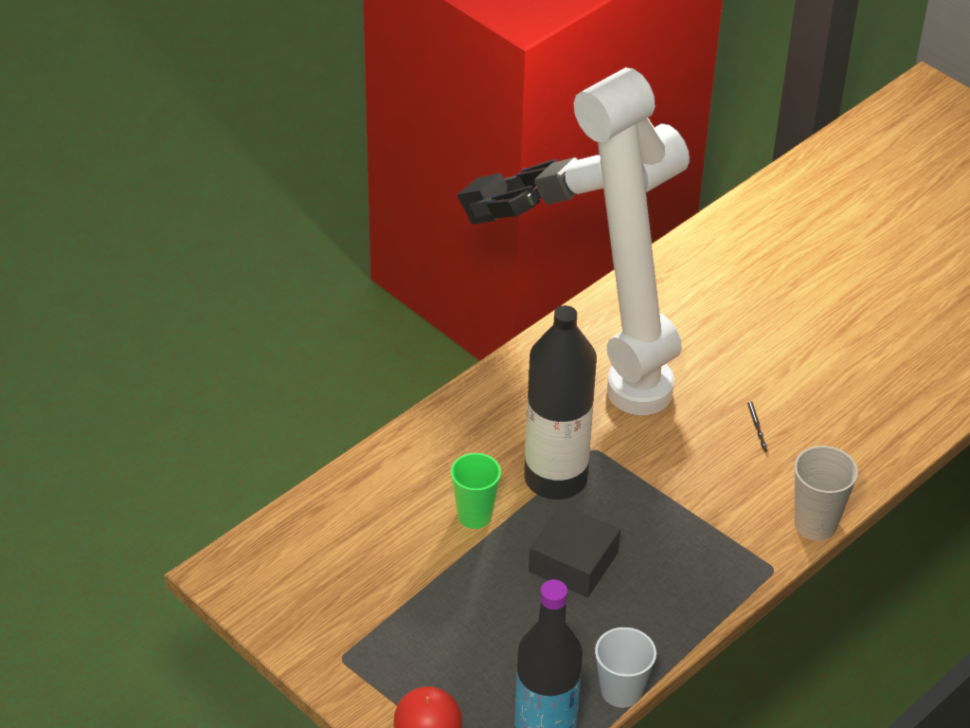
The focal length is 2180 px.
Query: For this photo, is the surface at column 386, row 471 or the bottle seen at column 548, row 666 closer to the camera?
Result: the bottle seen at column 548, row 666
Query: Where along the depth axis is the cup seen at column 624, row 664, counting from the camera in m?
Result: about 2.76 metres
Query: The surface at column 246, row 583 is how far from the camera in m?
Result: about 2.86 metres
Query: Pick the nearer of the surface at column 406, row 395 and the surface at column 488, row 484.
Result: the surface at column 488, row 484
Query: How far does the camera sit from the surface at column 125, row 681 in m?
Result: about 3.67 metres
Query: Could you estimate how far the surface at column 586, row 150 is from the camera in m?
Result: about 3.91 metres
